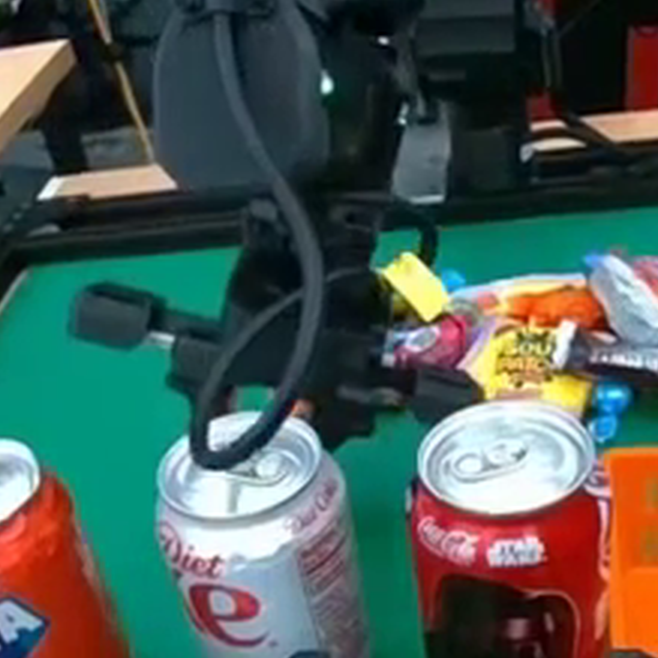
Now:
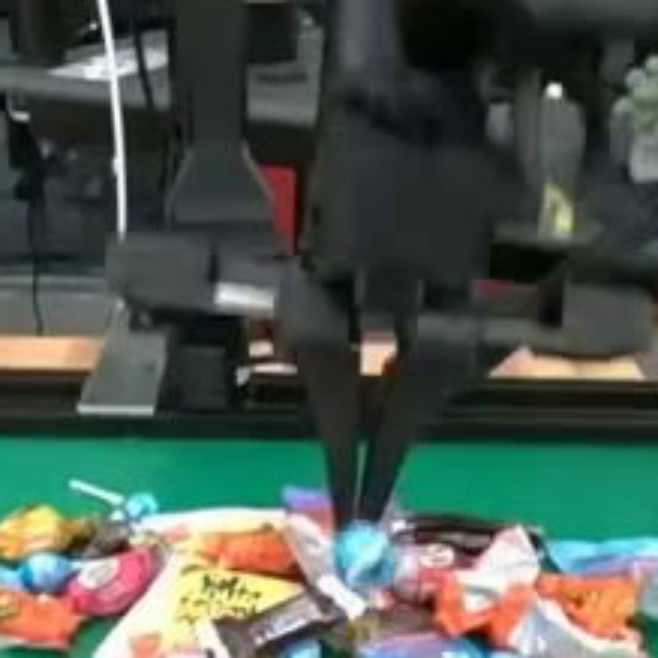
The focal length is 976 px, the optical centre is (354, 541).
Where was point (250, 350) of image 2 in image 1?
[533, 128]
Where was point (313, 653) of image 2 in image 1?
[624, 390]
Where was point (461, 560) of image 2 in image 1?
out of view
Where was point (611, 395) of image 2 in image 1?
out of view
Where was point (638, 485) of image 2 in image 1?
out of view
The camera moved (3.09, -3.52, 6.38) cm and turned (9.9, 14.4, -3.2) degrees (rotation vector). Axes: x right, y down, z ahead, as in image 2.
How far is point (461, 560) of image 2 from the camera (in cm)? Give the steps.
In image 1: out of view, so can't triangulate
Estimated depth ≈ 51.4 cm
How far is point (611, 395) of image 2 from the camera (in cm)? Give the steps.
In image 1: out of view, so can't triangulate
Estimated depth ≈ 71.7 cm
